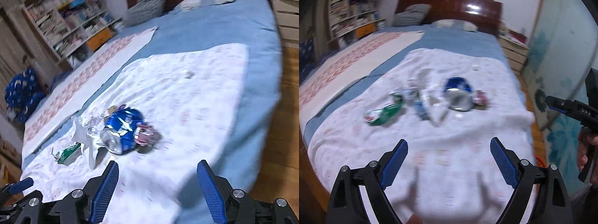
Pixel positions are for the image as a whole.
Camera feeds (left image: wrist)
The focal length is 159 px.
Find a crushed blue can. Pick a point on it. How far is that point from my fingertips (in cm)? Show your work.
Where the fingertips would meet: at (158, 167), depth: about 12.9 cm
Crushed blue can: at (122, 132), depth: about 30.7 cm
Ahead = object depth - fingertip depth = 30.7 - 12.9 = 17.8 cm
Right of the fingertips: about -6.9 cm
Down from the fingertips: about -1.8 cm
Distance = sqrt(ahead^2 + right^2 + down^2) = sqrt(17.8^2 + (-6.9)^2 + (-1.8)^2) = 19.2 cm
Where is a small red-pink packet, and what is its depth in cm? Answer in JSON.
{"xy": [144, 136], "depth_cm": 29.3}
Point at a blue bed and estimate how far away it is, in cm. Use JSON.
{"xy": [209, 24], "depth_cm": 67.1}
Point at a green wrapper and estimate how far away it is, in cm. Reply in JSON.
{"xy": [68, 153], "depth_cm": 38.2}
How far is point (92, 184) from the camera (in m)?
0.084
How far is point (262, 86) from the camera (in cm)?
29.1
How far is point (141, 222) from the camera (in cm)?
18.9
